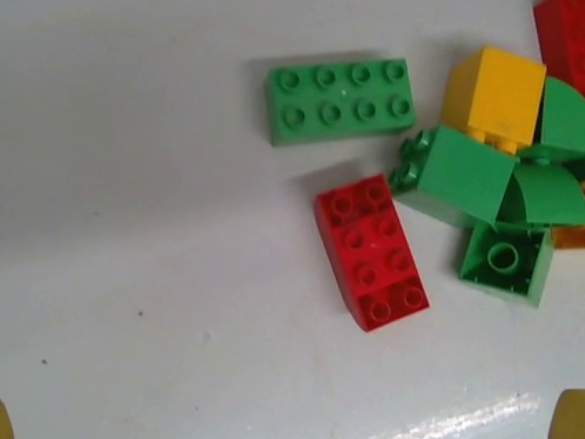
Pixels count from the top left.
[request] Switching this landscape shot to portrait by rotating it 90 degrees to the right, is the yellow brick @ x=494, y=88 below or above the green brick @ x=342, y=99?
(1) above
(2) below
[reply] 2
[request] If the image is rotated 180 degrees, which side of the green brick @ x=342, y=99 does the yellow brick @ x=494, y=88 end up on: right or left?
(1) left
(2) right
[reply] 1
